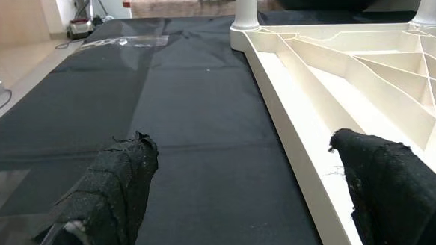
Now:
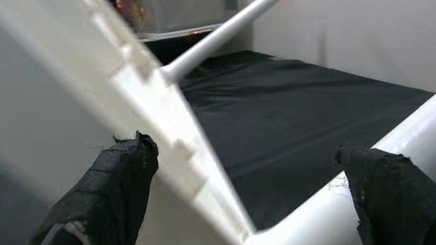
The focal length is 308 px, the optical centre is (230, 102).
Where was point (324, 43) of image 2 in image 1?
out of view
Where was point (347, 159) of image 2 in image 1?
on the gripper
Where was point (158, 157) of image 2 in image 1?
on the gripper
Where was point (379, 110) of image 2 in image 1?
out of view
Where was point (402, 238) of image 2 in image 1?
on the gripper
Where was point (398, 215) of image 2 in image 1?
on the gripper
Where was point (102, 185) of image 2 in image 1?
on the gripper
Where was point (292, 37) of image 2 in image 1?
out of view
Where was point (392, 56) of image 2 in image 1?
out of view
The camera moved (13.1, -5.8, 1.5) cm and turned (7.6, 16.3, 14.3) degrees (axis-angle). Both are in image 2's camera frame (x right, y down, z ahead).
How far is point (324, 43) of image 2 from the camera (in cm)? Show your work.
In image 1: out of view, so can't triangulate
Estimated depth ~ 72.2 cm
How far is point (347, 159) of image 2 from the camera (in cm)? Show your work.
In image 1: it moves with the camera, so can't triangulate
Estimated depth ~ 9.9 cm
